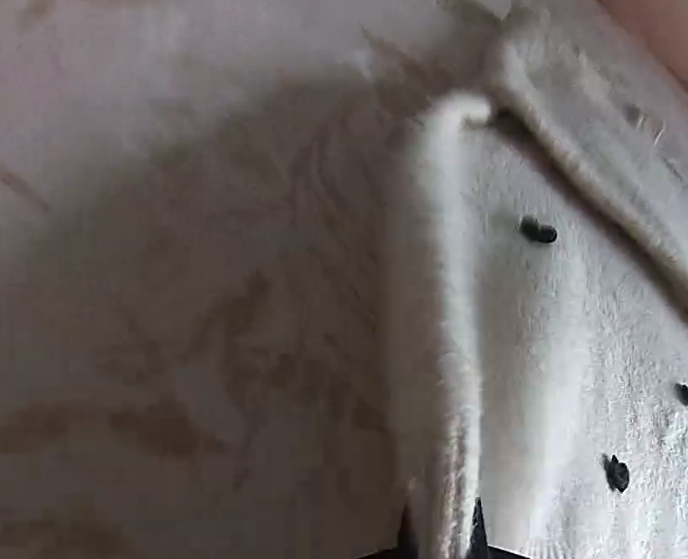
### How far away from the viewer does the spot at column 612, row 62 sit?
0.552 m

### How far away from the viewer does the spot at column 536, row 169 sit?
0.301 m

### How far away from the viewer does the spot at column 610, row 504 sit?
0.206 m

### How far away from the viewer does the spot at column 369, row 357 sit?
0.196 m

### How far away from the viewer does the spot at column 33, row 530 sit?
0.118 m

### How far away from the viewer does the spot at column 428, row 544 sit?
0.097 m

